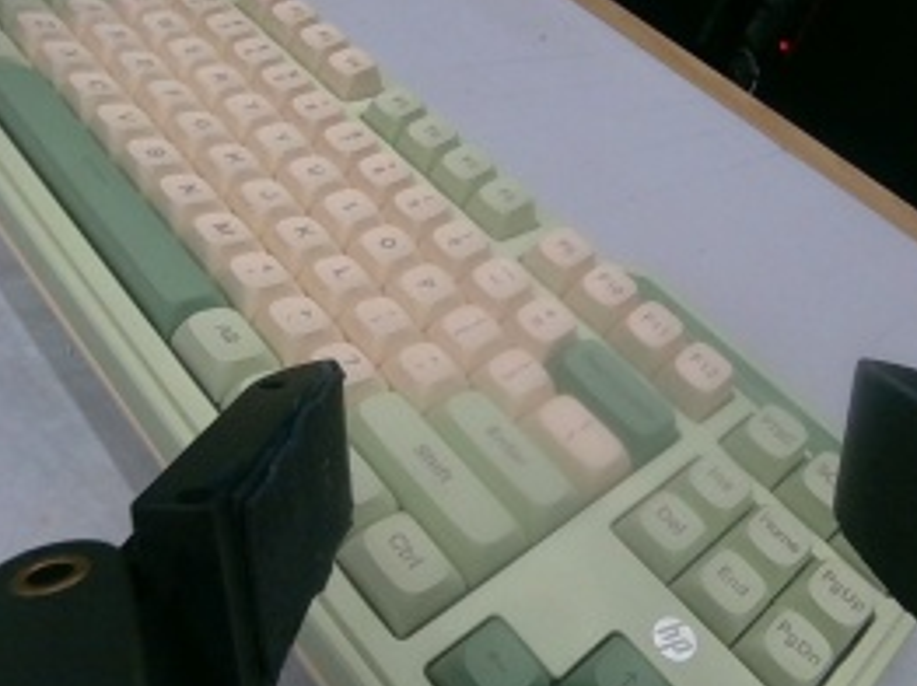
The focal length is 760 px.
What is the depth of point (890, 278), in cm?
37.2
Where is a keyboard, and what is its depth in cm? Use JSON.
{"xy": [603, 624], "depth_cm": 16.5}
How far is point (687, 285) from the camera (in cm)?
31.3
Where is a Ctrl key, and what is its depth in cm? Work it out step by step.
Position in the image: (393, 561)
Edge pixels: (367, 527), (432, 613)
Span in the image = √((432 - 367)² + (613 - 527)²) = 108 px
Real span ≈ 2.2 cm
Distance from the camera = focal length · real span / span in the image = 760 · 2.2 / 108 = 15.5 cm
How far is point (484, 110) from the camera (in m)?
0.364
